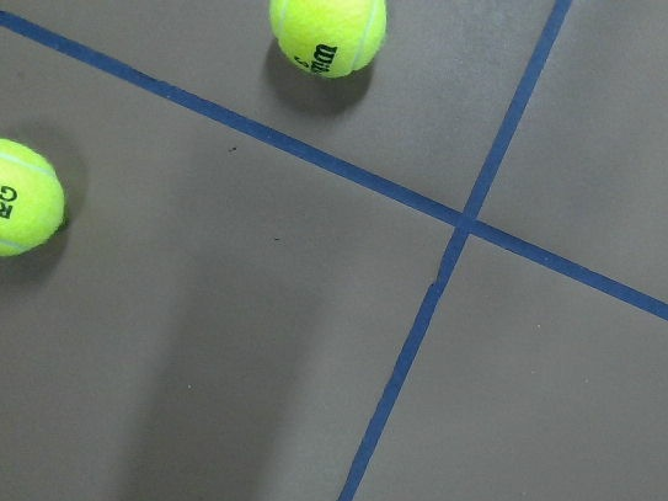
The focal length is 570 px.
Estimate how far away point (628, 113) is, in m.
0.38
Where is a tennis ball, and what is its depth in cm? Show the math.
Location: (329, 37)
Endpoints: (277, 38), (383, 38)
Span in the image = 383 - 277 = 106 px
Physical span ~ 6.1 cm
Distance = focal length * physical span / span in the image = 570 * 6.1 / 106 = 32.8 cm
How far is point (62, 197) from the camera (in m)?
0.35
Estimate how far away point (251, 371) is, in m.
0.37
